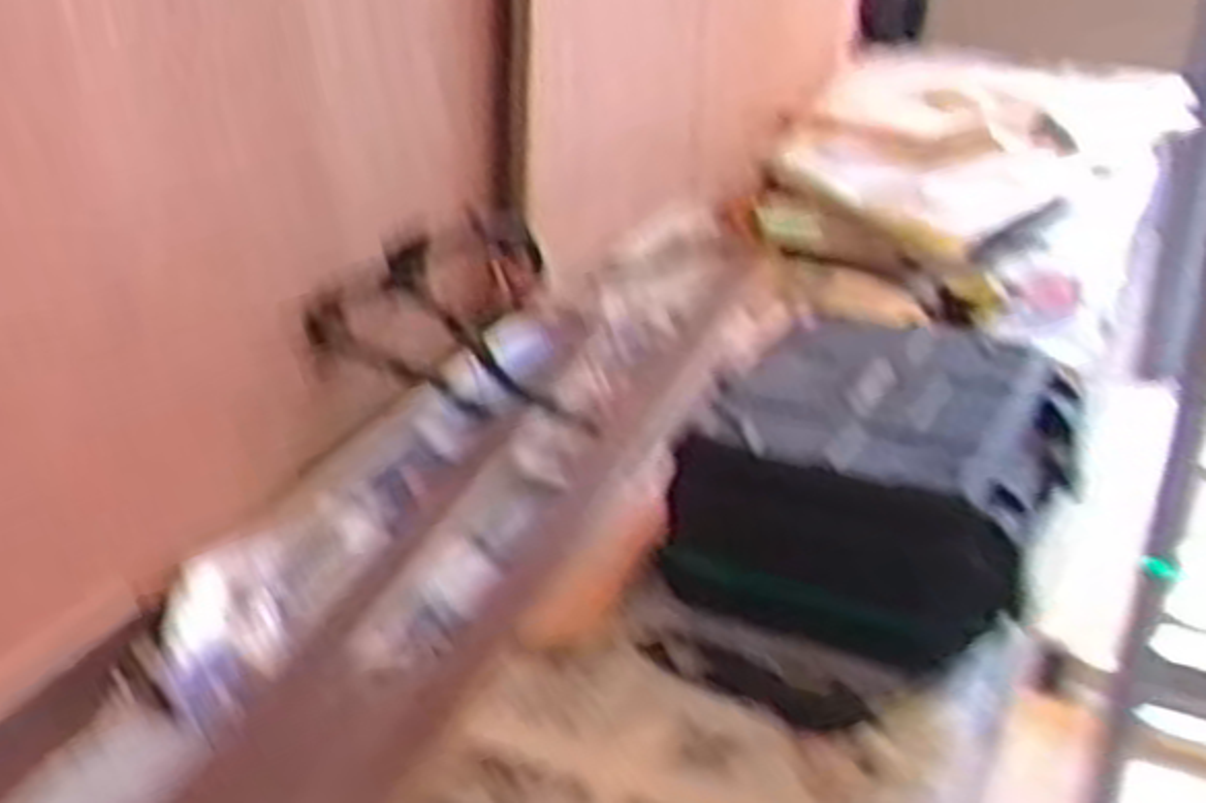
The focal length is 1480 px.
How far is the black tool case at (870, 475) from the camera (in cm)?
101.1
